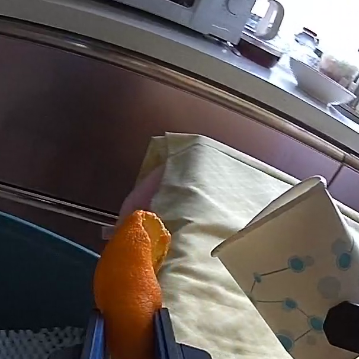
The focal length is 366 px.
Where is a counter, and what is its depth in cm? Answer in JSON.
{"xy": [124, 17], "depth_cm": 54.7}
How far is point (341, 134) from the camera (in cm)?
62.4
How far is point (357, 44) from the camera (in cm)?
107.6
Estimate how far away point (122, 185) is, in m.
0.703
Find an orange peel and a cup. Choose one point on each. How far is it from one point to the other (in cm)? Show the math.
Orange peel: pixel (132, 277), depth ≈ 12.3 cm
Cup: pixel (294, 272), depth ≈ 13.9 cm
Gap in the image plane ≈ 6.8 cm
Depth gap = 13.9 − 12.3 = 1.6 cm
Straight-line distance = √(gap in the image plane² + depth gap²) = √(6.8² + 1.6²) = 7.0 cm
